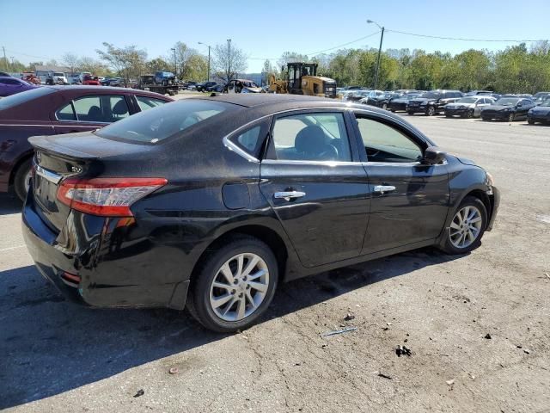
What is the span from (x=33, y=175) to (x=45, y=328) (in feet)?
3.77

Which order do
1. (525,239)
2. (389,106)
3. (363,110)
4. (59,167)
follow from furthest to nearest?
(389,106)
(525,239)
(363,110)
(59,167)

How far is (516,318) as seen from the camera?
357 centimetres

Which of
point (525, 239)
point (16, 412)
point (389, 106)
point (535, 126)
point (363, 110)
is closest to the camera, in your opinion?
point (16, 412)

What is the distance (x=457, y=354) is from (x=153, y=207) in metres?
2.29

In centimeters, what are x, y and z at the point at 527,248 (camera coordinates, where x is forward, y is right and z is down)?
(520, 300, 50)

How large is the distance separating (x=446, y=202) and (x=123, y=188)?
3168 mm

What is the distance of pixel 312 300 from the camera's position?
3.71 meters

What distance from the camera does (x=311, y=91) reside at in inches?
1258

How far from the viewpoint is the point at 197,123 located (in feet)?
10.3

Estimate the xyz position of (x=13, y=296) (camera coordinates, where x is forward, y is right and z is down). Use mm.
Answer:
(3512, -2103, 722)

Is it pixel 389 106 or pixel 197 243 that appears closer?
pixel 197 243

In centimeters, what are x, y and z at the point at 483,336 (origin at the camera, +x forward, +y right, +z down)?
(328, 156, 98)

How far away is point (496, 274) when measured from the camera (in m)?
4.42

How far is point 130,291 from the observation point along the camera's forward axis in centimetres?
270

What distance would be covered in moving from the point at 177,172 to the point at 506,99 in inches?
1316

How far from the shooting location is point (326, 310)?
3.56 metres

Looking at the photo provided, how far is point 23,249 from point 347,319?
132 inches

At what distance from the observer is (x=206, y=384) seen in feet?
8.63

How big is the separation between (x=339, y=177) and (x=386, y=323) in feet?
3.93

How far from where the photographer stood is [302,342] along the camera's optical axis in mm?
3107

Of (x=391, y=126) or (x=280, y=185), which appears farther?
(x=391, y=126)

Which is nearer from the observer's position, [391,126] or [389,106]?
[391,126]
